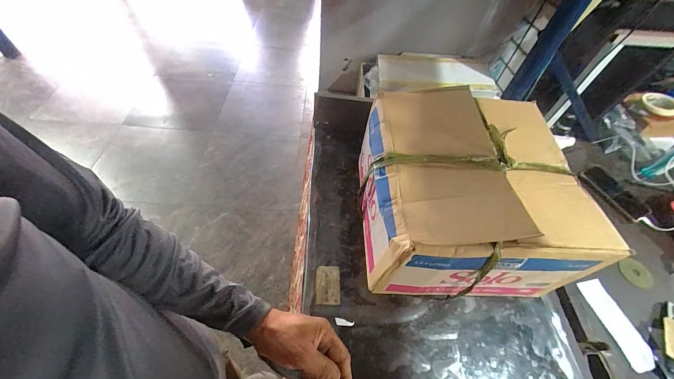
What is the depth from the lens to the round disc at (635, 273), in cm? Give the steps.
Edge pixels: (620, 260), (651, 287)
Actual size across the line of sight ≈ 9.5 cm
Apparent size = sqrt((651 - 620)^2 + (287 - 260)^2) = 41 px
Focal length ≈ 280 px
Distance = focal length * actual size / apparent size = 280 * 9.5 / 41 = 64.9 cm
